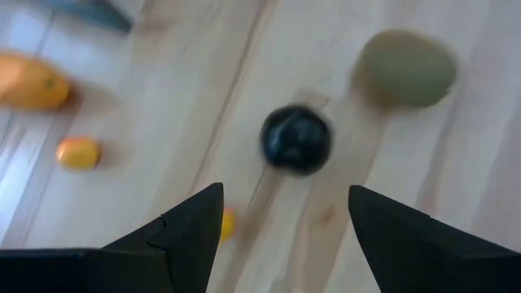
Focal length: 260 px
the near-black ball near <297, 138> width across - 54 millimeters
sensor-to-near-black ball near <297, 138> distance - 192 millimeters
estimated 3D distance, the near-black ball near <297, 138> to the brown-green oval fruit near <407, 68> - 92 millimeters
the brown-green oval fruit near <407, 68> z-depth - 186 millimeters
